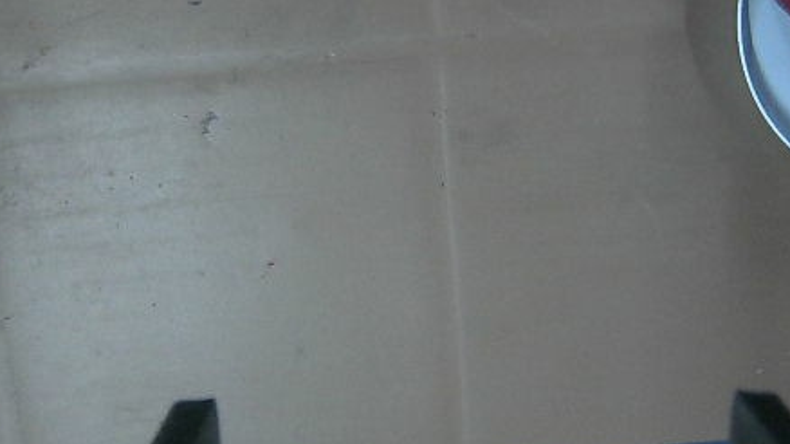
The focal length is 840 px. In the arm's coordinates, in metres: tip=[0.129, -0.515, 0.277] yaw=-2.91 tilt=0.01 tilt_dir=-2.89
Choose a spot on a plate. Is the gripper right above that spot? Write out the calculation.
Plate: at (787, 60)
Where the gripper would land: (428, 172)
Offset right in the picture ≈ 0.180 m
Offset up in the picture ≈ 0.055 m
Picture right, in the arm's axes = (cos(yaw), sin(yaw)) = (cos(-2.91), sin(-2.91)) = (-0.973, -0.230)
Picture up, in the arm's axes = (-sin(yaw), cos(yaw)) = (0.230, -0.973)
Move = offset right · picture right + offset up · picture up = 0.180 · (-0.973, -0.230) + 0.055 · (0.230, -0.973) = (-0.162, -0.095) m
Goal = tip + move = (0.129, -0.515) + (-0.162, -0.095) = (-0.033, -0.610) m
Distance to move = √((-0.162)² + (-0.095)²) = 0.188 m
Lined up (within 0.02 m)? 0.188 ≥ 0.02, so no
